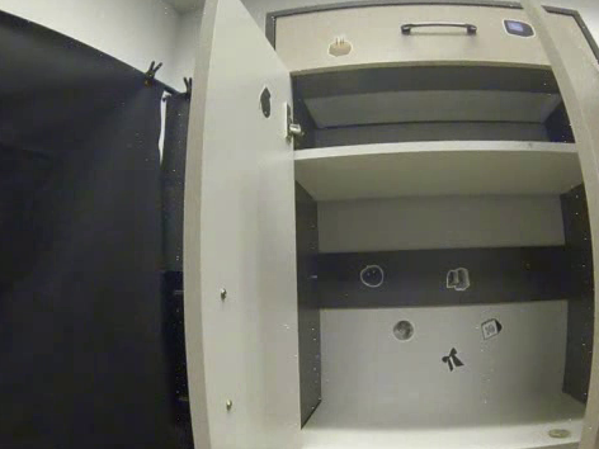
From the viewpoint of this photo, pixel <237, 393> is 27.7cm away.
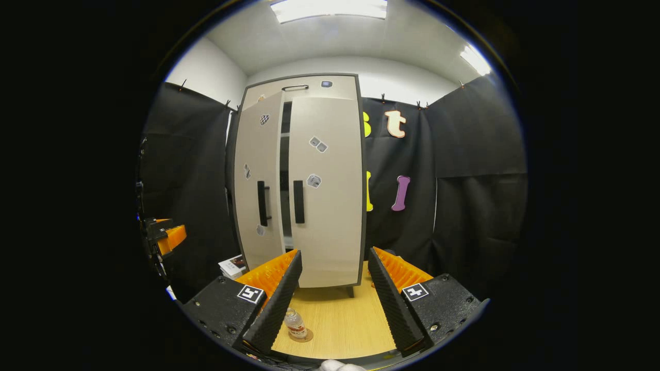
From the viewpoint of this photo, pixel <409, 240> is 121.2cm away.
